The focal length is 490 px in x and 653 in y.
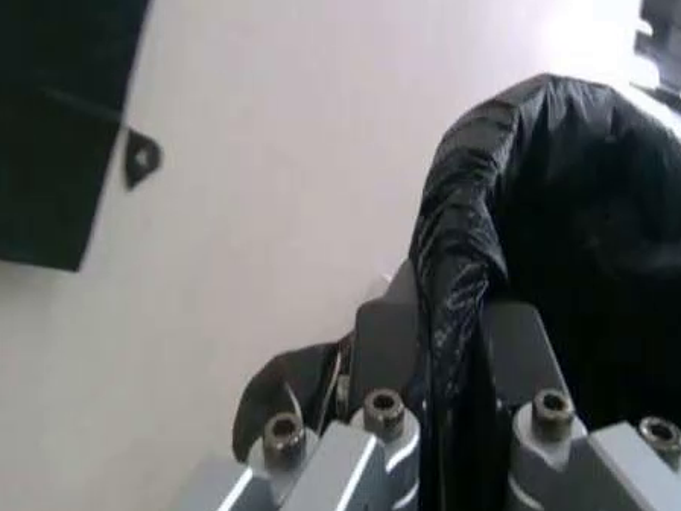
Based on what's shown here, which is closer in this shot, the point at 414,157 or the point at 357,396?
the point at 357,396

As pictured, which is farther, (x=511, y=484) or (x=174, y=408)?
(x=174, y=408)

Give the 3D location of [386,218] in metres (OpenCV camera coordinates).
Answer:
(0.104, -0.059, 1.070)

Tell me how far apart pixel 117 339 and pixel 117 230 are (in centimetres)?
10.7

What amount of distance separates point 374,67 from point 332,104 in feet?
0.375

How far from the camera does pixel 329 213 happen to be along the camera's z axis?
0.875 m

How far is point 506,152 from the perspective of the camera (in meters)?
0.142

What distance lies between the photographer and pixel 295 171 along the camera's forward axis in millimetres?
755

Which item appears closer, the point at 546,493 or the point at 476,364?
the point at 546,493

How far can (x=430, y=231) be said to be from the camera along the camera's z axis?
12.7 centimetres

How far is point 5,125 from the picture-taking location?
0.397 metres

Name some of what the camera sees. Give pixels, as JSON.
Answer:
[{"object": "garbage bag", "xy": [596, 244]}]

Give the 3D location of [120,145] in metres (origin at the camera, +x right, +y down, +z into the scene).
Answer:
(-0.211, -0.079, 0.509)

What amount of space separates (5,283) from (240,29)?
0.299 m

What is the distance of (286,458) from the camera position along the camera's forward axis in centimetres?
8.6

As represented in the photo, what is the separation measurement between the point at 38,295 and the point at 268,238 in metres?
0.319

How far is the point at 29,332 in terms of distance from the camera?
1.630 feet

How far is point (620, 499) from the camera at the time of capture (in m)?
0.064
